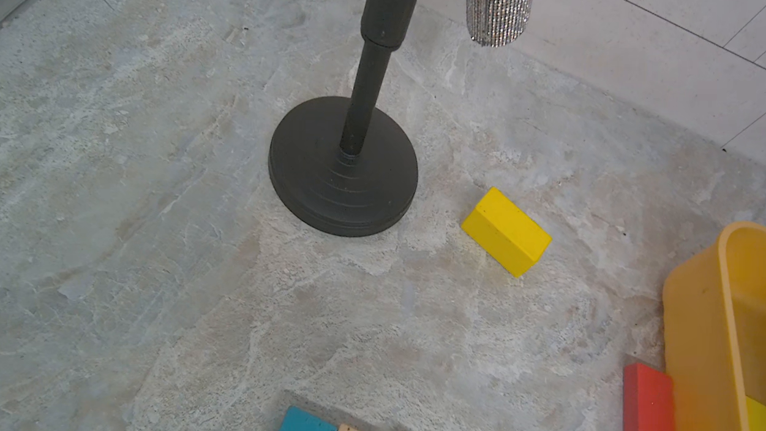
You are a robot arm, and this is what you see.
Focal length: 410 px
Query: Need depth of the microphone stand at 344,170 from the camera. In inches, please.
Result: The microphone stand at 344,170 sits about 11.3 in away.
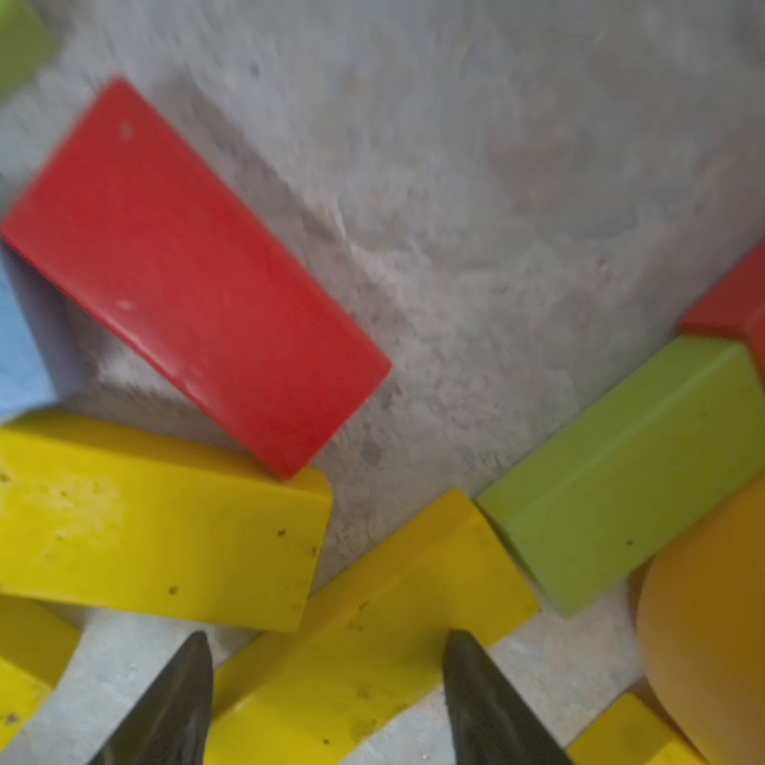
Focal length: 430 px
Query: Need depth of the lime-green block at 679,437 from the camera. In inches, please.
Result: The lime-green block at 679,437 sits about 3.5 in away.
